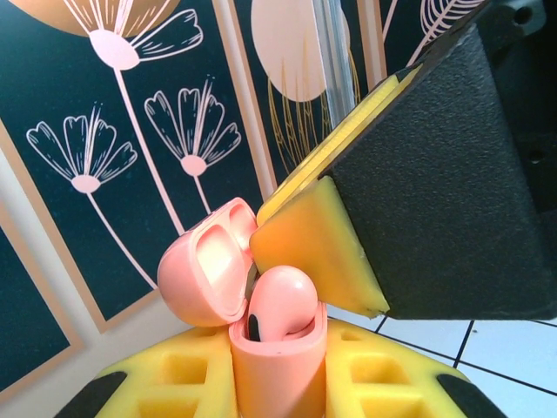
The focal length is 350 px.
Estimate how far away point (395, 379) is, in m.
0.067
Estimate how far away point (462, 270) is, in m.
0.069
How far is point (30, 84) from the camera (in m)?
0.344
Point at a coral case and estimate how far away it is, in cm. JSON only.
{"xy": [278, 370], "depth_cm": 6.6}
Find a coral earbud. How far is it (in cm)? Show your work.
Position in the image: (283, 300)
Opposite edges: (250, 306), (317, 299)
Size in the image = √((317 − 250)² + (306 − 299)²) = 67 px
Physical size ≈ 1.5 cm
Distance from the camera = focal length × physical size / size in the image = 350 × 1.5 / 67 = 7.8 cm
